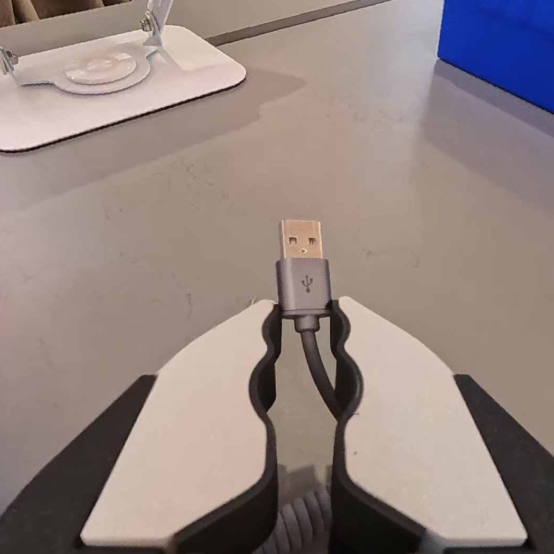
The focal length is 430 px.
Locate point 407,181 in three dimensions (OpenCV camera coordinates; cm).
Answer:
(9.4, -6.4, 30.7)

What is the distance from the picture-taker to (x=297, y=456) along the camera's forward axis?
172 mm

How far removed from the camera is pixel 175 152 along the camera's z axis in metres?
0.346

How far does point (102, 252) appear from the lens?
0.884 feet

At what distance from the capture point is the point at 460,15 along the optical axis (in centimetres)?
40.1

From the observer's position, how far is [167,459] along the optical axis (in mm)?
72

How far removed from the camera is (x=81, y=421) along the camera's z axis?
19.1cm

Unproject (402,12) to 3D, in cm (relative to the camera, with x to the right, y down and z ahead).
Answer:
(15.1, -30.2, 53.8)

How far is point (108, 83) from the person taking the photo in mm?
410

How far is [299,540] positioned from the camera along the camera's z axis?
148 mm

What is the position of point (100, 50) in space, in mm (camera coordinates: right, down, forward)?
(-162, -205, 449)

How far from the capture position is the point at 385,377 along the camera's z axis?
8.9 centimetres
